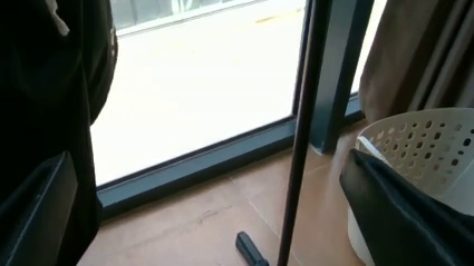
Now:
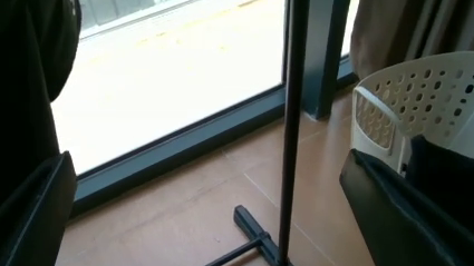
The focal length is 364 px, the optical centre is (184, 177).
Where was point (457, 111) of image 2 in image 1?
[454, 162]
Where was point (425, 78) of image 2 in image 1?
[426, 128]
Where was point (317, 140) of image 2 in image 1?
[321, 174]
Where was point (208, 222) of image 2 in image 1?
[210, 244]
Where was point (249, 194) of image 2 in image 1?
[252, 221]
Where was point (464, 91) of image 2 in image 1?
[462, 144]
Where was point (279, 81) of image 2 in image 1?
[289, 113]
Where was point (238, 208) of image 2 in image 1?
[240, 234]
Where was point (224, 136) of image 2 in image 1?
[233, 162]
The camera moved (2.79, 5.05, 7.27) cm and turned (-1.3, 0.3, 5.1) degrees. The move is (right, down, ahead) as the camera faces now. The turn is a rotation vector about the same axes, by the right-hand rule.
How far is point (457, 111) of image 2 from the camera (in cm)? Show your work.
Same point in image 1: (454, 162)
Lens distortion: too large to triangulate
Depth ≈ 116.9 cm
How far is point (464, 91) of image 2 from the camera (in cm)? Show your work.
Same point in image 1: (462, 144)
Lens distortion: too large to triangulate
Depth ≈ 113.3 cm
